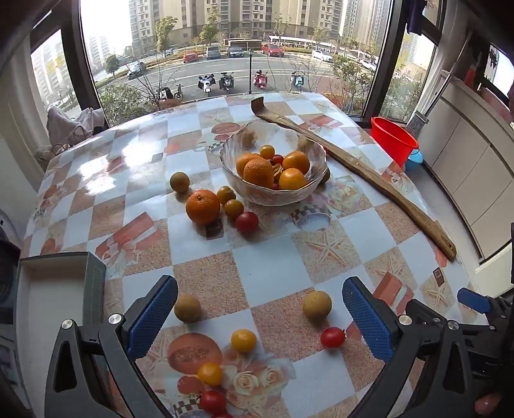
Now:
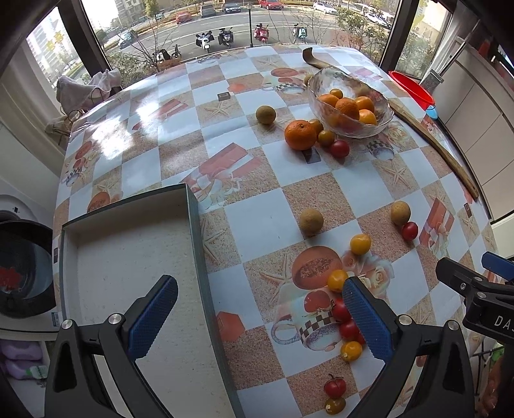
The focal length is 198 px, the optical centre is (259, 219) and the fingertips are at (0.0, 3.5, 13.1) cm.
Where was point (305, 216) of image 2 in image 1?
[177, 302]
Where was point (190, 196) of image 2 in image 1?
[93, 264]
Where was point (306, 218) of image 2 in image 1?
[178, 306]
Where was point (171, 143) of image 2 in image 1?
[102, 205]
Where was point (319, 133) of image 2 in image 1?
[225, 204]
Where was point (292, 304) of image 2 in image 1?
[166, 381]
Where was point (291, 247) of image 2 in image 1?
[169, 329]
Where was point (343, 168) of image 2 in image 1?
[248, 245]
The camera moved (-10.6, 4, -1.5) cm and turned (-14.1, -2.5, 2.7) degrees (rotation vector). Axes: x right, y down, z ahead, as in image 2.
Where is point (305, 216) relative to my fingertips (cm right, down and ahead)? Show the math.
Same point in image 1: (177, 302)
Lens distortion: too large to triangulate
Depth by eye ≈ 18.3 cm
Right of the camera = (x − centre x) × depth / focal length = (305 − 259) × 18.3 / 198 = 4.3 cm
Down from the camera = (y − centre y) × depth / focal length = (216 − 219) × 18.3 / 198 = -0.3 cm
From the fingertips = (right, down, depth) − fingertips = (4.3, -0.3, 18.3) − (0.0, 3.5, 13.1) = (4.3, -3.8, 5.2) cm
If I closed now, would that point be between the fingertips? no
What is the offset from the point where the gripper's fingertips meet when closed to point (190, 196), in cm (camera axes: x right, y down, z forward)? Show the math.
Same point in image 1: (93, 264)
Lens distortion: too large to triangulate
Depth by eye ≈ 18.6 cm
Right of the camera ≈ -6.7 cm
Down from the camera ≈ -2.3 cm
From the fingertips = (right, down, depth) − fingertips = (-6.7, -2.3, 18.6) − (0.0, 3.5, 13.1) = (-6.7, -5.8, 5.5) cm
If I closed now, would that point be between the fingertips? no
